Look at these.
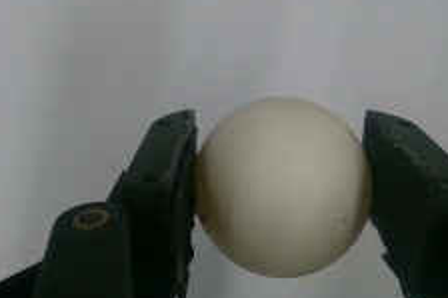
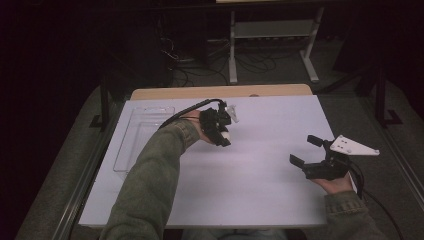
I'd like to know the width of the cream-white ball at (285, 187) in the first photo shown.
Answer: about 3.4 cm
